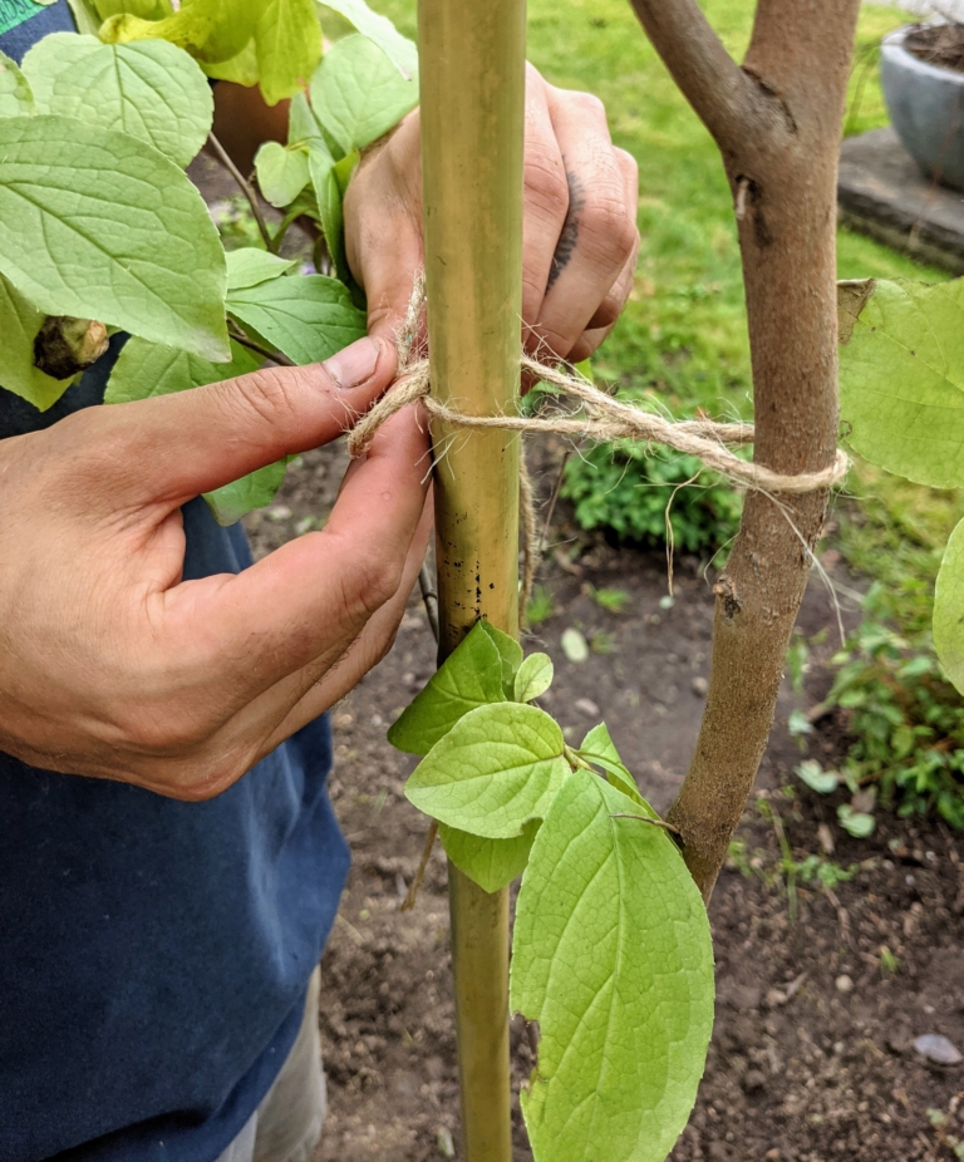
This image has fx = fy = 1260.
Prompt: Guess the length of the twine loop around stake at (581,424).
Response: ~0.110 meters

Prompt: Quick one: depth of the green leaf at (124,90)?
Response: ~0.308 meters

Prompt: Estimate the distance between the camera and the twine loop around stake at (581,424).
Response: ~0.299 meters

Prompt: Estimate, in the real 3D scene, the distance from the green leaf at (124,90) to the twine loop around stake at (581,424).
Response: ~0.138 meters

